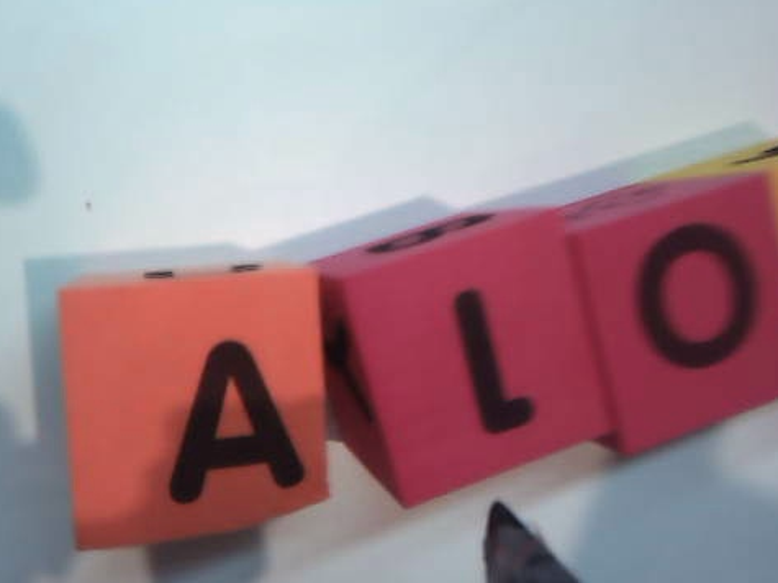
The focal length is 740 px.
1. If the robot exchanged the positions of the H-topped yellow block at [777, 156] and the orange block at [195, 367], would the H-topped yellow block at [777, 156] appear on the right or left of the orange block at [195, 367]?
left
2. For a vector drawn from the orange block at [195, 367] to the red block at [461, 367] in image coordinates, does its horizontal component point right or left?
right
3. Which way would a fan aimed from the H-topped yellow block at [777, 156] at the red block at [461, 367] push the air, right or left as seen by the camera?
left
